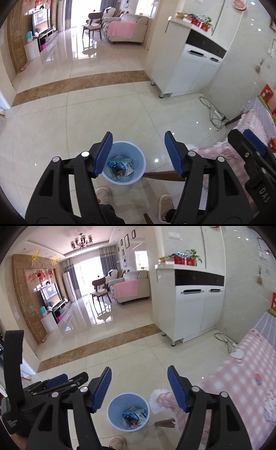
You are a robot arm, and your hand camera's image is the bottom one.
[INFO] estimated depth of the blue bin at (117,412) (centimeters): 57.7
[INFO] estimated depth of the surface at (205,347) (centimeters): 110.4
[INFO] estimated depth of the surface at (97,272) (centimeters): 430.5
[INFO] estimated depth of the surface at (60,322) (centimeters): 244.2
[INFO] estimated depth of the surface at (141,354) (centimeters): 114.6
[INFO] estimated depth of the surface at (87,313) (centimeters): 249.9
